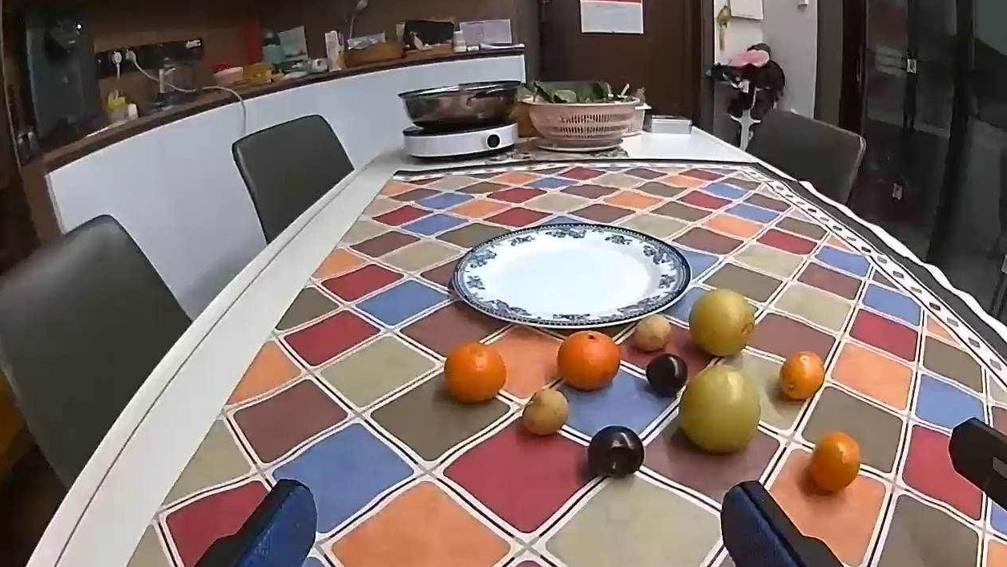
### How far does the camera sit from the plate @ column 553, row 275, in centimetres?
Somewhere near 45.8 centimetres.

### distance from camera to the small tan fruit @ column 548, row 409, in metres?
It's roughly 0.277 metres from the lens.

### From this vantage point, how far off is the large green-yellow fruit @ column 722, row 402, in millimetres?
The camera is 247 millimetres from the large green-yellow fruit @ column 722, row 402.

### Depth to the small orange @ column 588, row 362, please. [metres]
Its depth is about 0.304 metres.

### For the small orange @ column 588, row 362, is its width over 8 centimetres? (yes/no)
no

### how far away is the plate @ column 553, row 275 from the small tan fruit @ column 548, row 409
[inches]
Just about 8.2 inches.

